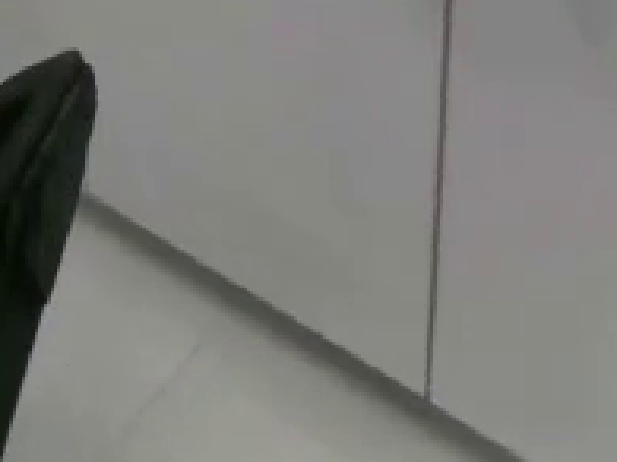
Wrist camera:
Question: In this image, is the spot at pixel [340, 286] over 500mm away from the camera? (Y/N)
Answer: Y

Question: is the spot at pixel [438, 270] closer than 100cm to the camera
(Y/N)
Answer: Y

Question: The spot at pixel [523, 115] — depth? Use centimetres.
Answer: 44.8cm

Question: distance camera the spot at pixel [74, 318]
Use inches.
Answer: 36.9in

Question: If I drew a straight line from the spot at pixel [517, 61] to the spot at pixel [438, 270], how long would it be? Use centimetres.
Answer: 20.0cm

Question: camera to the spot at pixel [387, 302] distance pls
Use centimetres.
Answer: 67.5cm

